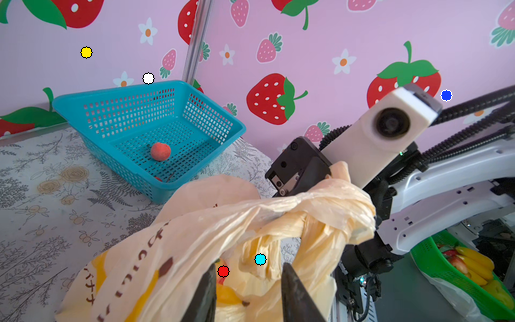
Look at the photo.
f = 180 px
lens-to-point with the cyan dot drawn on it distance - 11.1 cm
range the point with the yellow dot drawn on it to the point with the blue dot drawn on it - 91.8 cm
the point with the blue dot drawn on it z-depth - 50.3 cm
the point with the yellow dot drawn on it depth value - 40.0 cm
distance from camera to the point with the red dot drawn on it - 12.1 cm
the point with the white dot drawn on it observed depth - 58.4 cm
